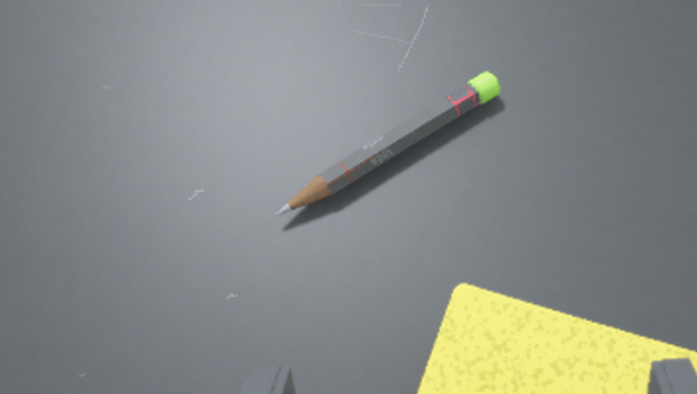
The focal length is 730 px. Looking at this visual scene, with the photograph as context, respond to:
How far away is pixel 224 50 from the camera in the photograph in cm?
27.1

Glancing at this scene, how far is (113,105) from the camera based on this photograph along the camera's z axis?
0.266 m

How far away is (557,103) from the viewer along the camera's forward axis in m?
0.244

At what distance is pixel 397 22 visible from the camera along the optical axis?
268 millimetres

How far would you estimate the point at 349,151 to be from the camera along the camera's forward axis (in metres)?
0.244

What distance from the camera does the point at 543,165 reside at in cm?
23.3

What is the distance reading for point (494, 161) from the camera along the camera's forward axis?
236 millimetres

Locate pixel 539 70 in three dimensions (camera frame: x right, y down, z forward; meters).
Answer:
(0.067, -0.045, 0.251)

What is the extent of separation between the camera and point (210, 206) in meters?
0.240
